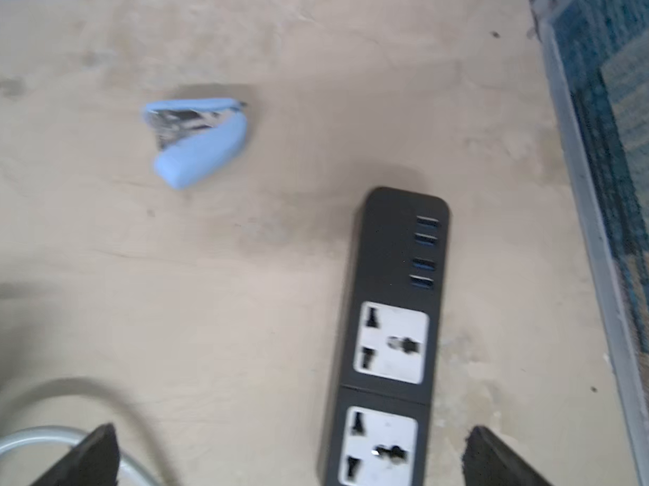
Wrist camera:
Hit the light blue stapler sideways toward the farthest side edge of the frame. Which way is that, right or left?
right
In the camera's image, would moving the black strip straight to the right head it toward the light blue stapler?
no
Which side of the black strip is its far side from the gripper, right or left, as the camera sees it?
right
